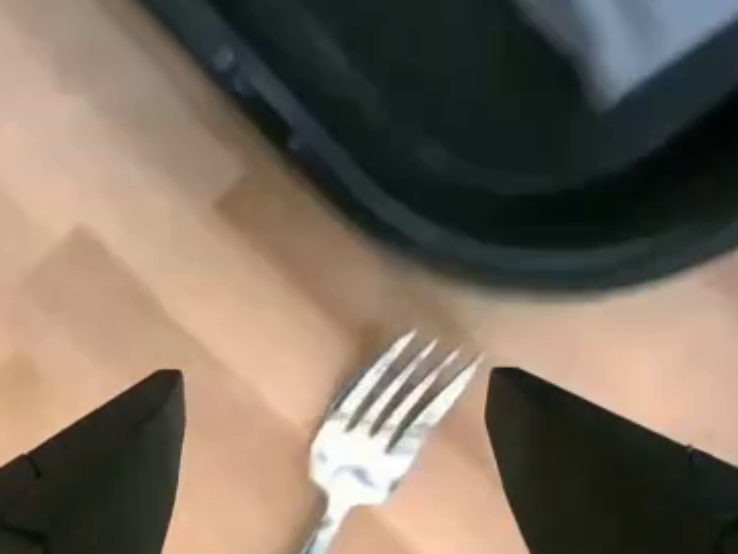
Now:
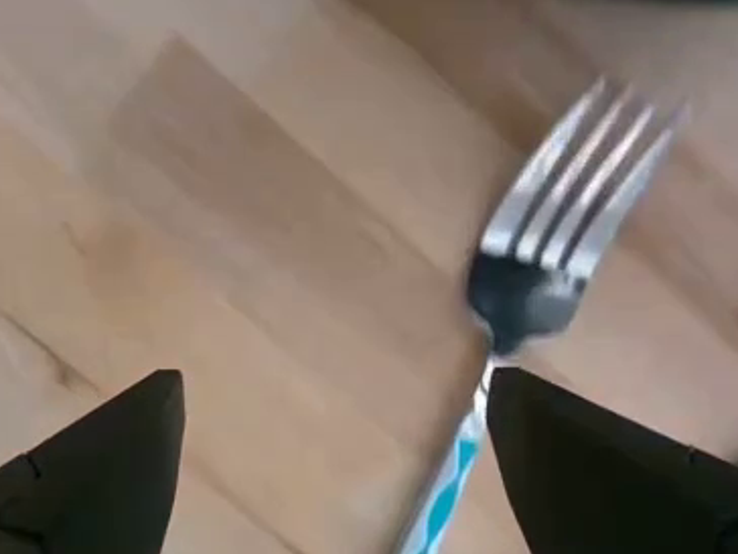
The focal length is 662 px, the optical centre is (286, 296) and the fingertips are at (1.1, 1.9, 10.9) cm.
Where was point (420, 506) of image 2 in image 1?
out of view
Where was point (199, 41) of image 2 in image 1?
[101, 232]
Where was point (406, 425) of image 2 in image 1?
[254, 551]
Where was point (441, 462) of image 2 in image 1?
out of view
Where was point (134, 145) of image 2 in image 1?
[41, 303]
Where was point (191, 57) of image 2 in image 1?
[94, 243]
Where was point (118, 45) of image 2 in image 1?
[32, 225]
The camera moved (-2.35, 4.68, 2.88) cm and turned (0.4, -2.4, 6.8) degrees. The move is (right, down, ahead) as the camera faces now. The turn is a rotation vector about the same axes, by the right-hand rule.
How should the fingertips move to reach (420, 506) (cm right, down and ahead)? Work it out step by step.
Same point in image 1: out of view, so can't triangulate
Depth by eye ≈ 18.4 cm
Right of the camera = (x - centre x) × depth / focal length = (420 - 286) × 18.4 / 662 = 3.7 cm
Down from the camera = (y - centre y) × depth / focal length = (506 - 296) × 18.4 / 662 = 5.8 cm
Offset = (right, down, depth) - fingertips = (3.7, 5.8, 18.4) - (1.1, 1.9, 10.9) = (2.6, 3.9, 7.5) cm
Between the fingers? no
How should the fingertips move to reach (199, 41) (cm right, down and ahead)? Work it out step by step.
Same point in image 1: (101, 232)
Lens distortion: small
Without the rotation = (101, 232) rotated by (-0.4, 2.4, -6.8) degrees = (125, 258)
Parallax in y = 258 - 41 = 217 px
Pixels from centre = 258 - 296 = -38 px
Depth = (focal length × move down - pixels from centre × move ahead) / parallax = (662 × 4.68 - (-38) × 2.88) / 217 = (3098.16 - (-109.44)) / 217 = 3207.6 / 217 = 14.8 cm
Right of the camera = (x - centre x) × depth / focal length = (199 - 286) × 14.8 / 662 = -1.9 cm
Down from the camera = (y - centre y) × depth / focal length = (41 - 296) × 14.8 / 662 = -5.7 cm
Offset = (right, down, depth) - fingertips = (-1.9, -5.7, 14.8) - (1.1, 1.9, 10.9) = (-3.0, -7.6, 3.9) cm
Between the fingers? no
